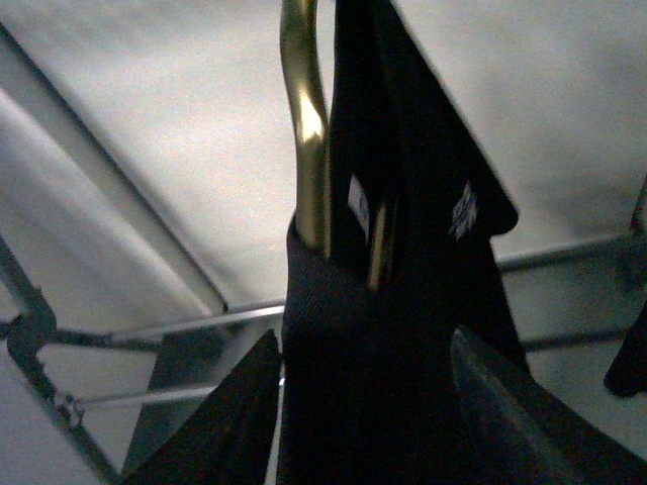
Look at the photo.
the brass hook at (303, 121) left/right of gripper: left
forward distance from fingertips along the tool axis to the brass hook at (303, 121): 26 mm
